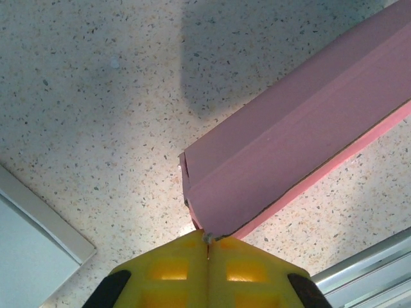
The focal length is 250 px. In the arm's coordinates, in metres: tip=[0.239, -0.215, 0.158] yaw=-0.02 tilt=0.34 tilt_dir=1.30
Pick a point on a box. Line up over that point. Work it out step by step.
Box: pixel (302, 135)
Spot straight below the gripper: (196, 168)
Gap right in the image: about 0.040 m
Gap up in the image: about 0.040 m
Image right, in the arm's axes = (cos(yaw), sin(yaw)) = (cos(-0.02), sin(-0.02)) = (1.000, -0.020)
Image up, in the arm's axes = (-sin(yaw), cos(yaw)) = (0.020, 1.000)
Move = gap right * image right + gap up * image up = 0.040 * (1.000, -0.020) + 0.040 * (0.020, 1.000) = (0.041, 0.039) m
New position = tip + move = (0.239, -0.215) + (0.041, 0.039) = (0.280, -0.176) m
Length of the move = sqrt(0.041^2 + 0.039^2) = 0.057 m
Lined up before moving (within 0.02 m)? 0.057 >= 0.02, so no
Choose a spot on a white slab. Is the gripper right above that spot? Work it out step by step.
White slab: pixel (32, 238)
Spot straight below the gripper: (196, 168)
Gap right in the image: about -0.142 m
Gap up in the image: about -0.053 m
Image right, in the arm's axes = (cos(yaw), sin(yaw)) = (cos(-0.02), sin(-0.02)) = (1.000, -0.020)
Image up, in the arm's axes = (-sin(yaw), cos(yaw)) = (0.020, 1.000)
Move = gap right * image right + gap up * image up = -0.142 * (1.000, -0.020) + (-0.053) * (0.020, 1.000) = (-0.143, -0.050) m
New position = tip + move = (0.239, -0.215) + (-0.143, -0.050) = (0.096, -0.265) m
Length of the move = sqrt((-0.143)^2 + (-0.050)^2) = 0.151 m
Lined up (within 0.02 m)? 0.151 >= 0.02, so no
